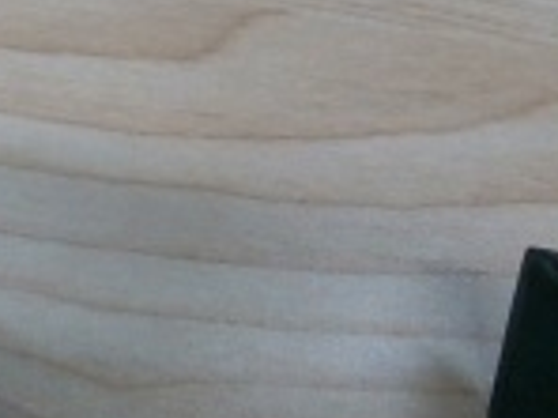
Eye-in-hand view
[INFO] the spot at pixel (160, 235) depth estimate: 112 millimeters.
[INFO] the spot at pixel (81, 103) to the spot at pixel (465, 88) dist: 59 millimeters.
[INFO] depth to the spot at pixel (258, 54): 132 millimeters.
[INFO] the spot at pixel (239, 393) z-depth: 103 millimeters.
